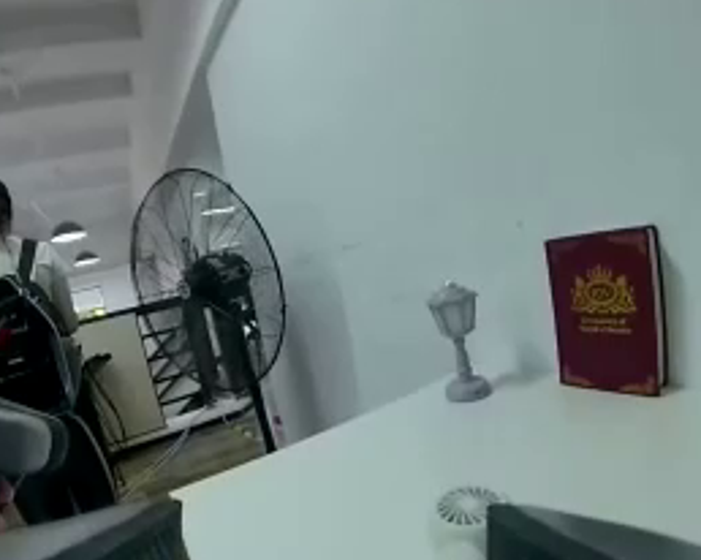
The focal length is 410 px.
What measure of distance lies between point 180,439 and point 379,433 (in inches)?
102.60

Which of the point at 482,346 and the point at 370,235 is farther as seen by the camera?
the point at 370,235

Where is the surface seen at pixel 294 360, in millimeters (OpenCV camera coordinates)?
(-231, 334, 1667)

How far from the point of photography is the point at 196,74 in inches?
77.68

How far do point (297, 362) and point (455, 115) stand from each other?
120.9 cm

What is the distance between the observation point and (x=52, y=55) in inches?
118.96

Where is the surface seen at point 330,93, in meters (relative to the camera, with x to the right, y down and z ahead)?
(-0.052, -0.502, 1.051)

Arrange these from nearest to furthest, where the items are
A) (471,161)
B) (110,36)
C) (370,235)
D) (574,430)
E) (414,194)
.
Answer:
(574,430) → (471,161) → (414,194) → (370,235) → (110,36)

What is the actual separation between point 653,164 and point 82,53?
4.502 metres

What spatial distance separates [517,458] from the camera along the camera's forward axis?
42.6cm

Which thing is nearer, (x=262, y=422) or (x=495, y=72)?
(x=495, y=72)

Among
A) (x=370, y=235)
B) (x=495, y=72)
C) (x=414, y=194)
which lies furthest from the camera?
(x=370, y=235)

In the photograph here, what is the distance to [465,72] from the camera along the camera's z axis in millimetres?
670

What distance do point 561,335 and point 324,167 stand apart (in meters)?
0.809

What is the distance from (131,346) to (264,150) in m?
1.868

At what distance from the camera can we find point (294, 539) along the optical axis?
36.2 centimetres

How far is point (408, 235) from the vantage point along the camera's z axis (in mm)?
906

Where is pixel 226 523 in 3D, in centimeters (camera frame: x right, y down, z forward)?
(-13.7, 27.4, 40.6)

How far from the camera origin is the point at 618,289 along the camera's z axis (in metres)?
0.487

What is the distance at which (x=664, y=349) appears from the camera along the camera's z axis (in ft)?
1.511

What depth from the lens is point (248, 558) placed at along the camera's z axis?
0.339 metres

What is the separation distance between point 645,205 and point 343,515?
0.527m

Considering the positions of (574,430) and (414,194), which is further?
(414,194)
